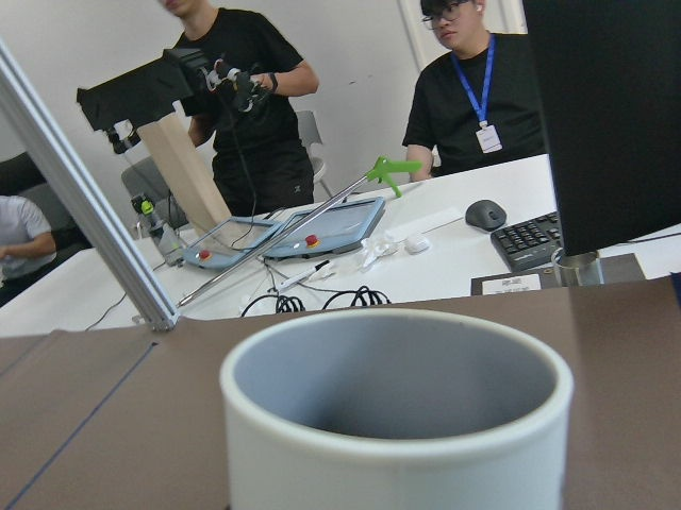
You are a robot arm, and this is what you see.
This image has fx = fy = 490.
> Does the camera see the spot at x=369, y=37 from a shorter distance than the spot at x=561, y=205? True or false?
false
> Quick one: the spot at x=297, y=435 or the spot at x=569, y=89, which is farther out from the camera?
the spot at x=569, y=89
> Is the spot at x=602, y=362 further back in the scene than the spot at x=208, y=43? True or false?
false
> Please estimate how far the spot at x=369, y=37 lies from the spot at x=418, y=146. Roughly is fine.
89 cm
> I want to know how far the spot at x=569, y=89 is from the spot at x=602, y=362. Roughly is fine.
28 cm
